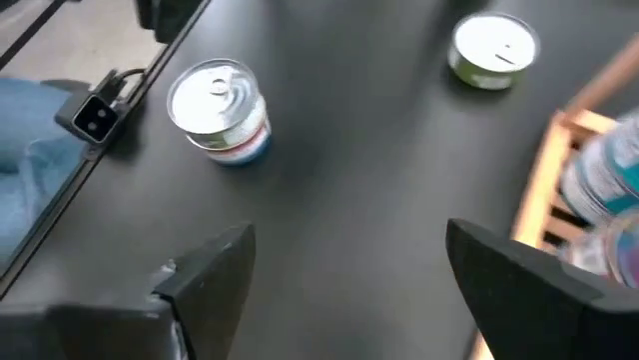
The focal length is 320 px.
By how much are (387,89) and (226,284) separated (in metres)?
0.352

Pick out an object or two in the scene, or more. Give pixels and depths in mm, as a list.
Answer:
- shelf (559, 190): 309 mm

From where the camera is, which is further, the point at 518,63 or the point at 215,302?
the point at 518,63

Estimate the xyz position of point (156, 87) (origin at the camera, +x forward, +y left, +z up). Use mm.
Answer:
(423, 210, 119)

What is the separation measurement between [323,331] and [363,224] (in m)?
0.105

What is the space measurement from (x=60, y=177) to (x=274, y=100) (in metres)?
0.283

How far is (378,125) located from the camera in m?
0.369

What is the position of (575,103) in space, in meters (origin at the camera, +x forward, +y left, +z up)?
(0.302, -0.242, 0.071)

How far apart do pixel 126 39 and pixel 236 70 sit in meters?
1.672

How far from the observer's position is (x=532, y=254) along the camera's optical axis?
0.247 feet

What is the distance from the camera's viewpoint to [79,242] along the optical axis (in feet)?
1.126

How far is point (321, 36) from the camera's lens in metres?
0.435

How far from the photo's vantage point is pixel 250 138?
1.050 feet

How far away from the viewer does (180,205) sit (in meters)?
0.351

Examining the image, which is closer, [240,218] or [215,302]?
[215,302]

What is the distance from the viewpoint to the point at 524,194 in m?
0.321

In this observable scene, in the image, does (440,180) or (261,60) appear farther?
(261,60)

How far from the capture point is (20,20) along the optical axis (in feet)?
5.506
